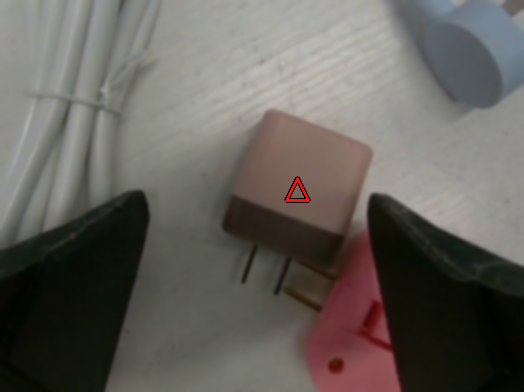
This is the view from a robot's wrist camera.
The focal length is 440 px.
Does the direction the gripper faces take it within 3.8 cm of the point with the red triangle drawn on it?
Yep.

